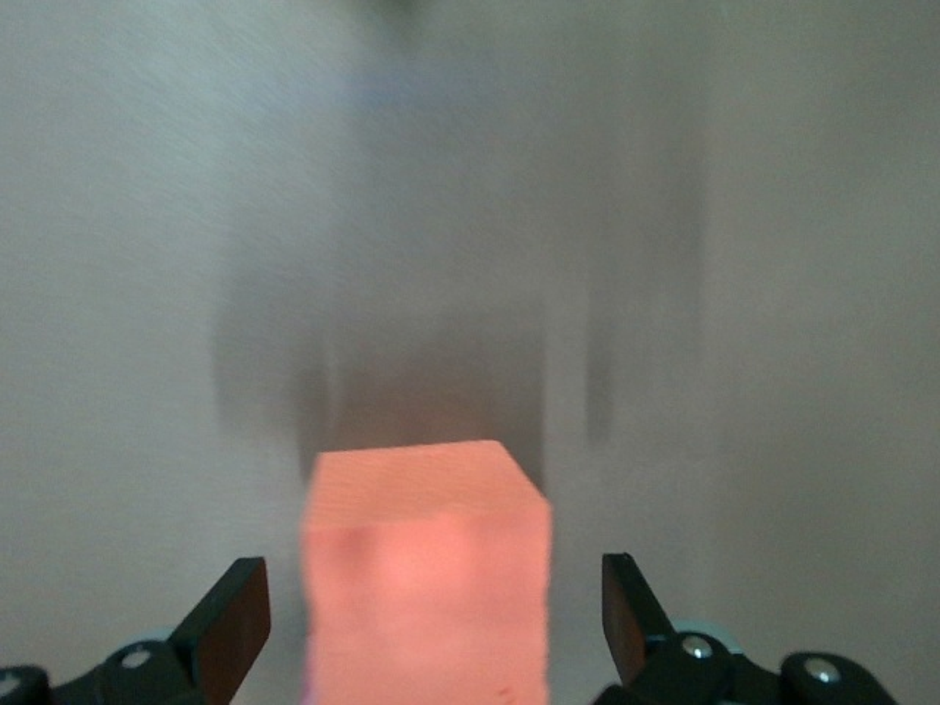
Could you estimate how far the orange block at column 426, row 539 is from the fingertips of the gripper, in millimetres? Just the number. 38
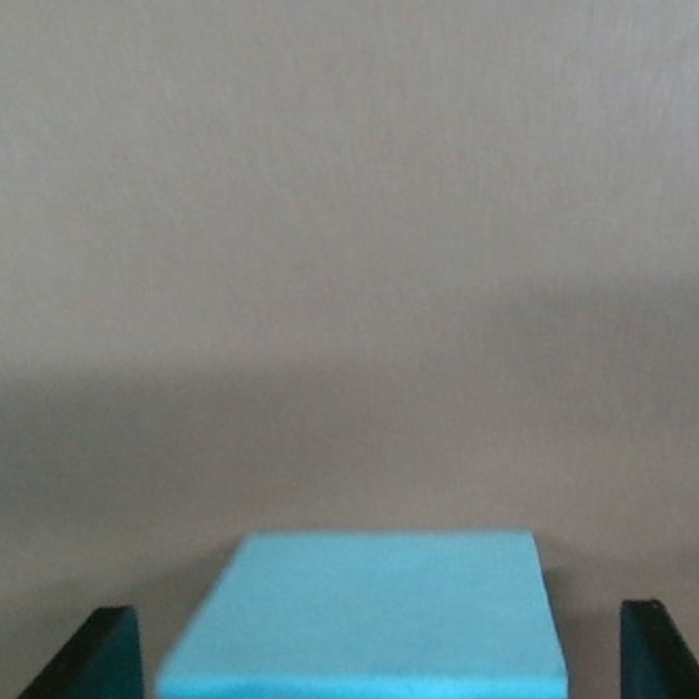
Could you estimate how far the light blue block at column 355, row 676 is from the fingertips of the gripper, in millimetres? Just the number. 42
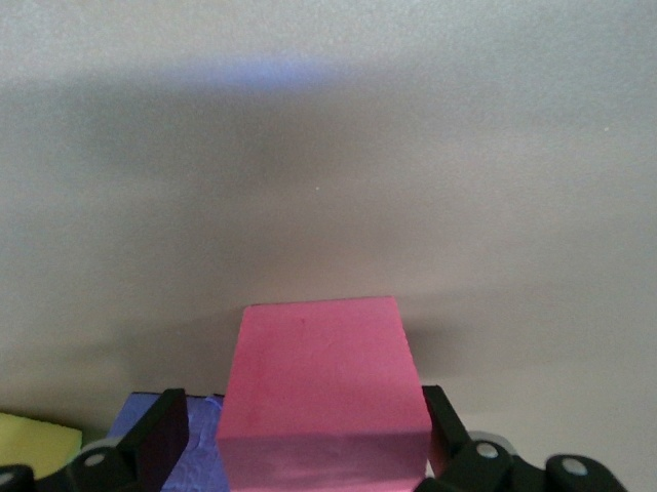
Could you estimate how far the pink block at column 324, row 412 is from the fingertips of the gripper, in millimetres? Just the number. 52
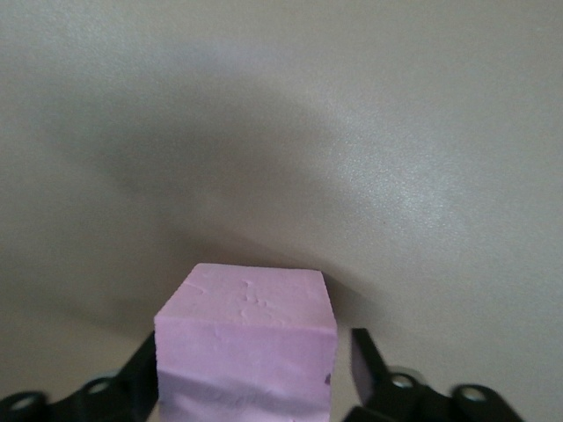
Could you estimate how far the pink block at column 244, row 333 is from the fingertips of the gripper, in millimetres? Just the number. 57
